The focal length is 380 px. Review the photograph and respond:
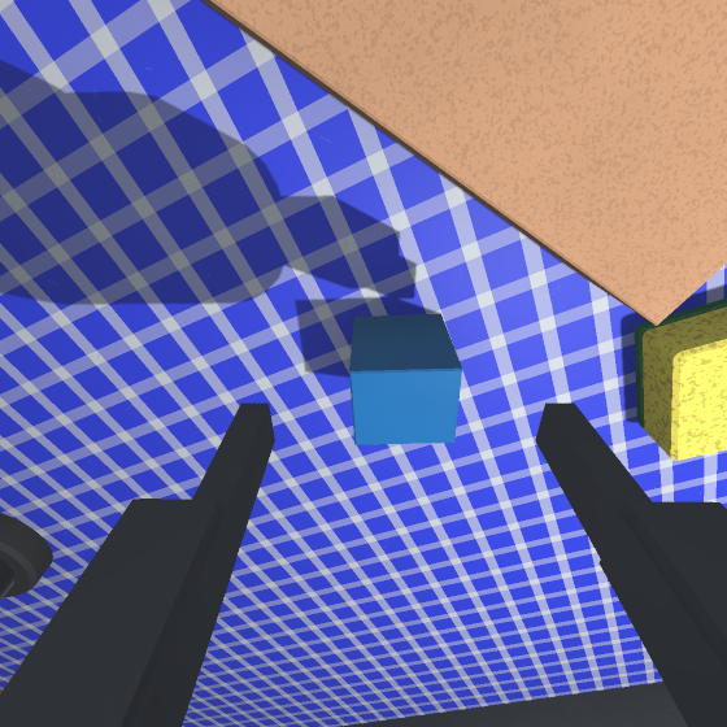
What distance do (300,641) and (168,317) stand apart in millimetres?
351

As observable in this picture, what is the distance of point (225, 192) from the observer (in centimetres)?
16.7

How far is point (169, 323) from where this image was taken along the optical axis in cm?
20.0

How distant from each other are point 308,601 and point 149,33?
1.276 ft

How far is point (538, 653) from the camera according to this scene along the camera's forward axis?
37.8cm

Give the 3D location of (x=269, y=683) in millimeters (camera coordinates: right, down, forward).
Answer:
(-106, 360, 427)

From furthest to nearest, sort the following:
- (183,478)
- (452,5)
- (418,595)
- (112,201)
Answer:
(418,595)
(183,478)
(112,201)
(452,5)

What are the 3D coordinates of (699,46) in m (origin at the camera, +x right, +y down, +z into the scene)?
(0.087, -0.082, 0.098)

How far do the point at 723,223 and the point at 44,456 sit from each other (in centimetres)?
36.7

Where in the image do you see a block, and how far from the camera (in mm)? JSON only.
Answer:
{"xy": [404, 381], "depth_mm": 150}

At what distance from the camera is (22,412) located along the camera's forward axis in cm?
23.3

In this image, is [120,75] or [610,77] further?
[120,75]

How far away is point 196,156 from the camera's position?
0.525 feet

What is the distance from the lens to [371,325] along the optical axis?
0.608 ft

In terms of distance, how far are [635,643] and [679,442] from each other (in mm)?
303

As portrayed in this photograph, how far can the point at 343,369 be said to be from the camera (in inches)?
8.36

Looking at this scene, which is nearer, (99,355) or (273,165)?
(273,165)

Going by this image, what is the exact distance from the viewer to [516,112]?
10.6cm
